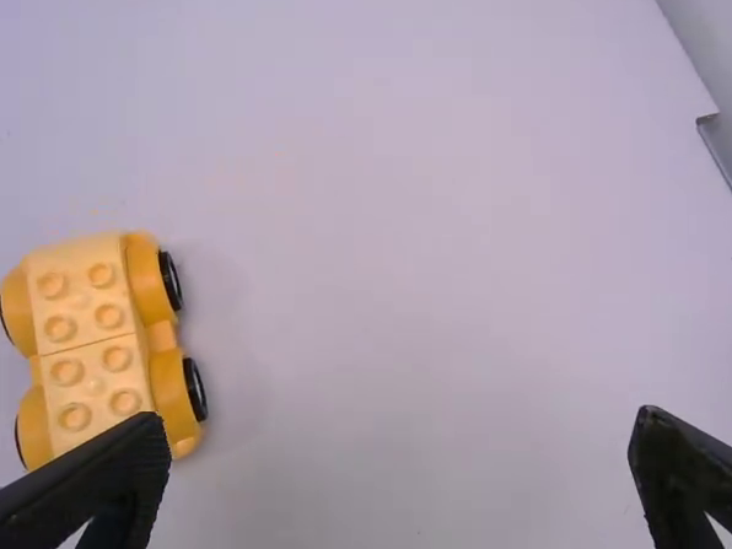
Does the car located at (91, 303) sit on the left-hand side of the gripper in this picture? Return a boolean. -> True
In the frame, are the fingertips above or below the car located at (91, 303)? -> In the frame, the fingertips are below the car located at (91, 303).
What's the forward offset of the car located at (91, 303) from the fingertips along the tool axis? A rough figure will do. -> 8 cm or so.
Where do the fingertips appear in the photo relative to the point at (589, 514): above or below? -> In the photo, the fingertips are above the point at (589, 514).
